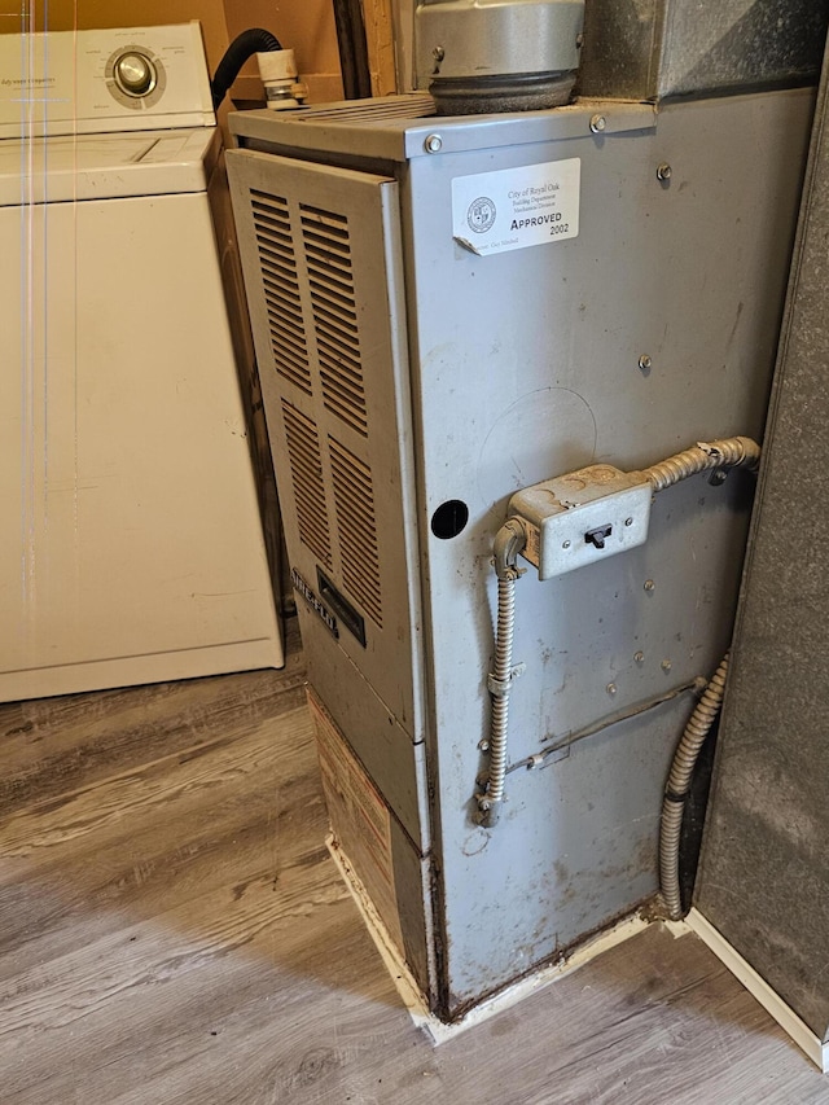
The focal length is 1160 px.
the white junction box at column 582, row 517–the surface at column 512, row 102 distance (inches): 12.9
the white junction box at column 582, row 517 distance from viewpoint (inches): 37.6
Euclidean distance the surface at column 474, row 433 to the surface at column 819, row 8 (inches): 17.4
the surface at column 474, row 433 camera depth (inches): 36.8
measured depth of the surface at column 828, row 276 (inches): 37.4
